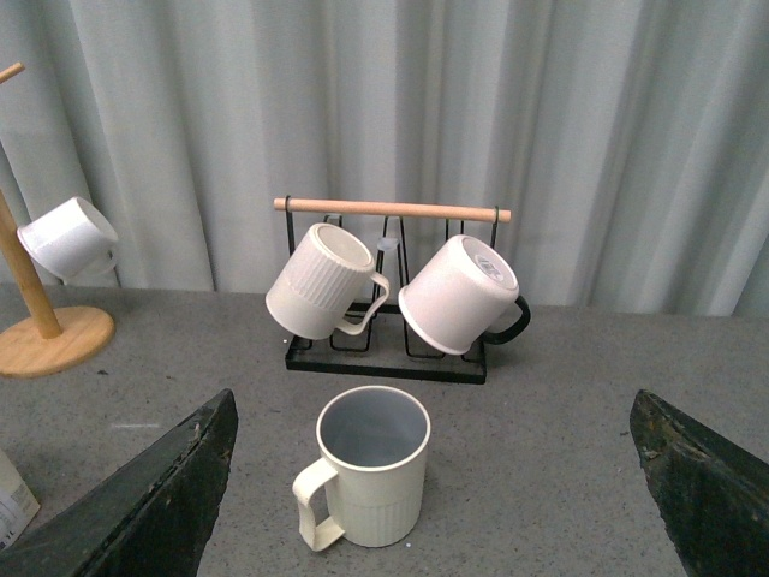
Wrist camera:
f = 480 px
Say whether the wooden bar at [297, 204] is less than 70cm from the pincer tips. (Y/N)
Y

On the wrist camera, does the arm need to shift up or down to be pointed dead at the small smooth white cup at [373, 432]?
Looks like down.

How far forward, along the gripper's axis, is the smooth white mug at [465, 287] from the tips of the jaws?
The smooth white mug at [465, 287]: 30.5cm.

Compute the depth of the small smooth white cup at [373, 432] in camera coordinates.
Approximately 40.2cm.

State the lateral offset of the small smooth white cup at [373, 432] with respect to the gripper tips.
About 1.9cm to the left, I think.

Does the smooth white mug at [465, 287] lie on the left-hand or right-hand side of the gripper?
Right for the smooth white mug at [465, 287].

